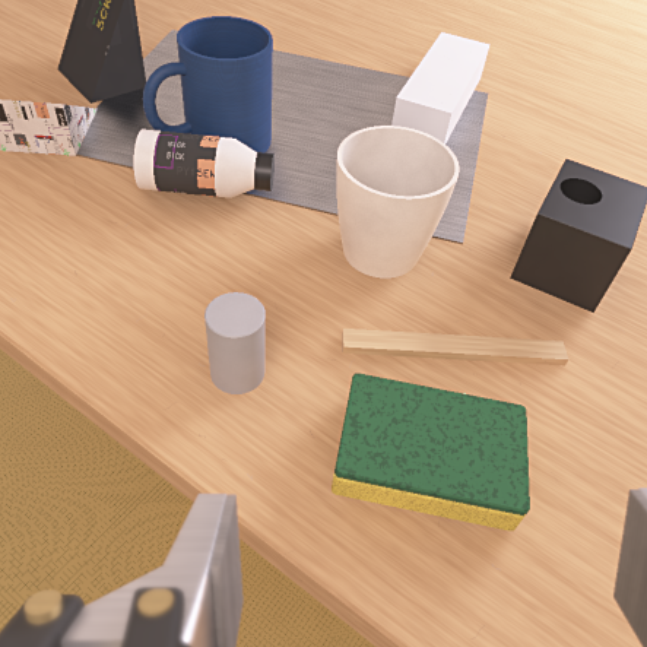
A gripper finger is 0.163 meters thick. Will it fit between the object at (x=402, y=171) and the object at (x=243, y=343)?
nope
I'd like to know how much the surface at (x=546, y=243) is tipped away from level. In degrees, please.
90°
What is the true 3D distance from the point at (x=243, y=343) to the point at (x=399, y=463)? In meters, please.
0.109 meters
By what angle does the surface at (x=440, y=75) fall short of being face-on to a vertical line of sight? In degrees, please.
0°
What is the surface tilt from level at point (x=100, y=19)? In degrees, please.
60°
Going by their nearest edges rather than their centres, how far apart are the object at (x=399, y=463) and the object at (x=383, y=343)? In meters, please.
0.035 meters
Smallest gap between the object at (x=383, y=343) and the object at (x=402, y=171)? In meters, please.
0.053 meters
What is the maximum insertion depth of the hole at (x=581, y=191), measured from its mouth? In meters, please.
0.014 meters
